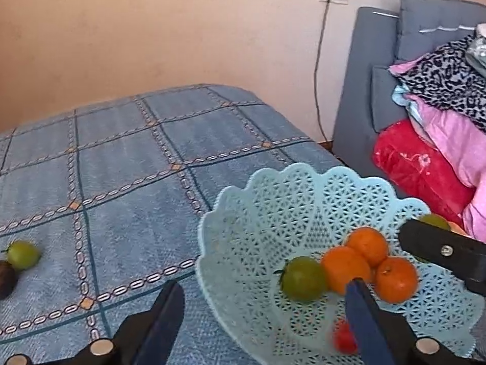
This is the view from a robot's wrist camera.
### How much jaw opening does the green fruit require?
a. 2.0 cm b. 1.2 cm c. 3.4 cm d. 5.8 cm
c.

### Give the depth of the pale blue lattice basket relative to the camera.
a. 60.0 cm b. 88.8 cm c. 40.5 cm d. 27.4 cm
d.

